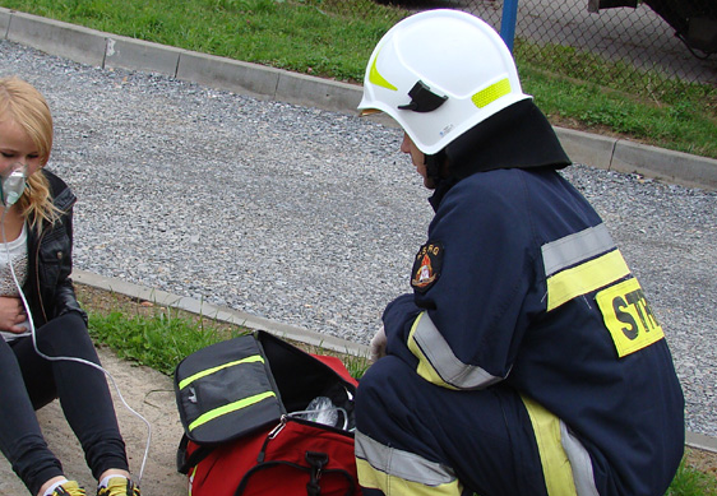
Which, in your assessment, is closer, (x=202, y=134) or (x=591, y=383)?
(x=591, y=383)

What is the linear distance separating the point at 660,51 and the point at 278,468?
8.60 m

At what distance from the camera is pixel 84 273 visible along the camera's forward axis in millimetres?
4606

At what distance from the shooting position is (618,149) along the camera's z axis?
726cm

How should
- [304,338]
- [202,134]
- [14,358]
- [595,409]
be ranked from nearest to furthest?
[595,409], [14,358], [304,338], [202,134]

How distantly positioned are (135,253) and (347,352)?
1.35 meters

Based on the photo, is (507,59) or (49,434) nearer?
(507,59)

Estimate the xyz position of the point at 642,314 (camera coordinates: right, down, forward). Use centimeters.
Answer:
(66, 16, 247)

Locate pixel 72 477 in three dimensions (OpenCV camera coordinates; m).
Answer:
(-0.87, 0.70, 3.10)

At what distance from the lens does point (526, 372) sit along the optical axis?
2398 millimetres

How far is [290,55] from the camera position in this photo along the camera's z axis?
816 cm

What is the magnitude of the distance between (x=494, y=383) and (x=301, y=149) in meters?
4.78

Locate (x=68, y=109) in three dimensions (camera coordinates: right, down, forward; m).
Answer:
(-2.02, -0.97, 7.20)

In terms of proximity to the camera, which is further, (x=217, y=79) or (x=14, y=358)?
(x=217, y=79)

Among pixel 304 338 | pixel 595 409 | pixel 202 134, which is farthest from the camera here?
pixel 202 134

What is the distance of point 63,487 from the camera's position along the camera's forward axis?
267 cm

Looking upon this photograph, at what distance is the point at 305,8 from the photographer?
9681 mm

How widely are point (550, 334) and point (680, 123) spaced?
579 cm

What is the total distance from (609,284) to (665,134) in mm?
5317

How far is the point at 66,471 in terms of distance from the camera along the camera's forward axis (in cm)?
314

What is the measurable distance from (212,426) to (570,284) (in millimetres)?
1101

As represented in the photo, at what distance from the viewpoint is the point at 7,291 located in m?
3.12

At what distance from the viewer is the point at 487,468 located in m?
2.42
